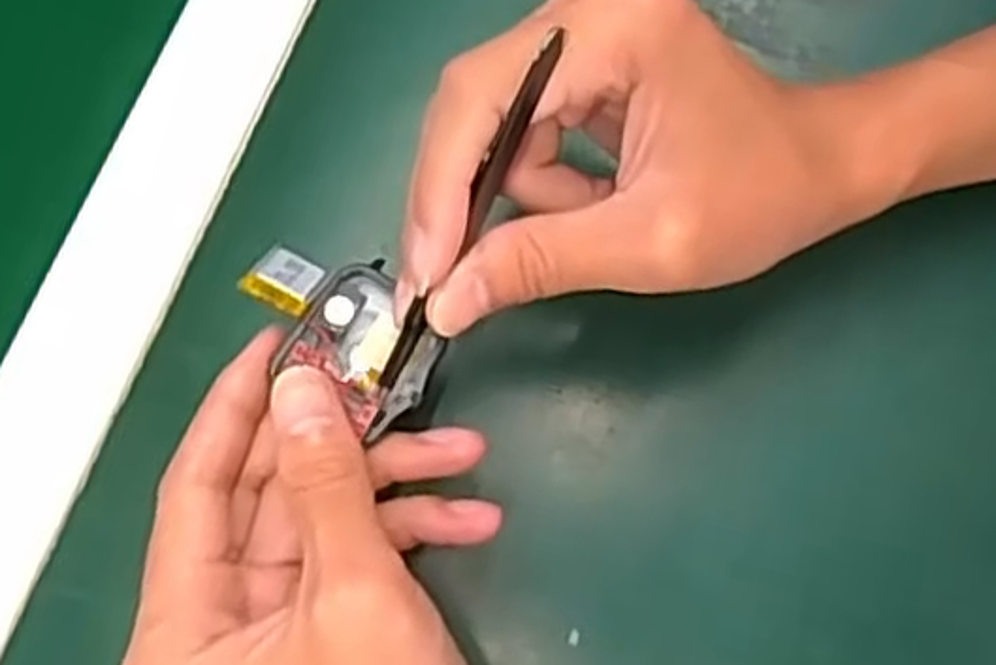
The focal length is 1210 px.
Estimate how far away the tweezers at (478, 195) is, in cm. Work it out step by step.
Edges: (562, 32), (379, 403)
Physical size across the line of sight ≈ 10.3 cm
Apparent size = √((562 − 379)² + (403 − 32)²) = 414 px
Distance = focal length × physical size / apparent size = 1210 × 10.3 / 414 = 30.1 cm
